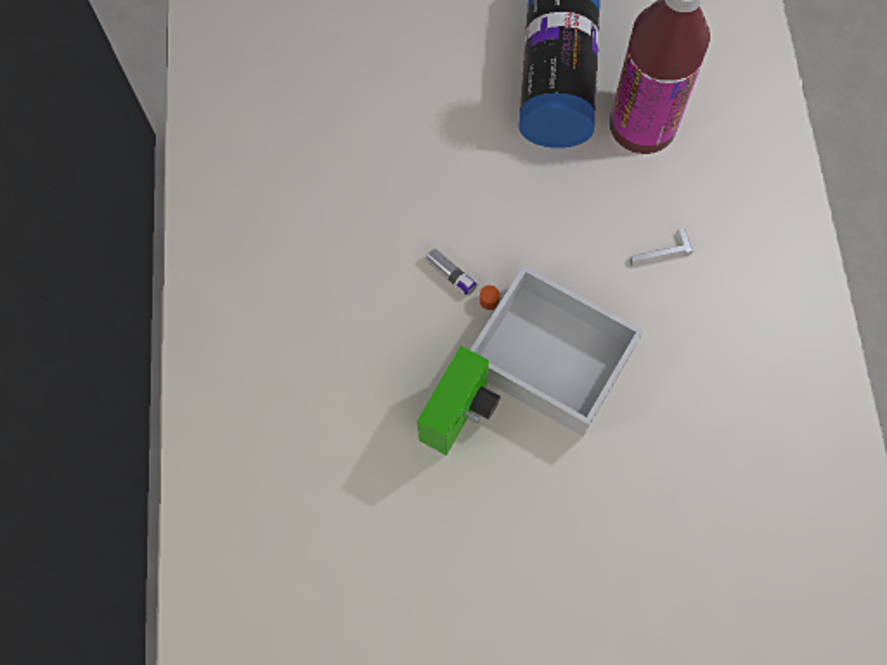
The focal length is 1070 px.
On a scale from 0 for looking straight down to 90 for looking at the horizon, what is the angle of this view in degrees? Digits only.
21
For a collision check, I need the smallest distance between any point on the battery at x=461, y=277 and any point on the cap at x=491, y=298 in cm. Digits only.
0.8
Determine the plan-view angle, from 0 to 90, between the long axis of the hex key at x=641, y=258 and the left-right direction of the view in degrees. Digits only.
13
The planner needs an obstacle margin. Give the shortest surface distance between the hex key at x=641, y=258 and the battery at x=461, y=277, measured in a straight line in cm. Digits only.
13.8
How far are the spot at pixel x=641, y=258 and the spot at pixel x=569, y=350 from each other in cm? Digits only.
10.7
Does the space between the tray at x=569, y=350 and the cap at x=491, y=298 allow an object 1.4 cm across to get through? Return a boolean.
False
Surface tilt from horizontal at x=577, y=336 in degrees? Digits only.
0
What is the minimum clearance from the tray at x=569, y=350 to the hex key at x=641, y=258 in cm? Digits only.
6.4
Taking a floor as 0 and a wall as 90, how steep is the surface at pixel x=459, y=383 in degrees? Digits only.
0
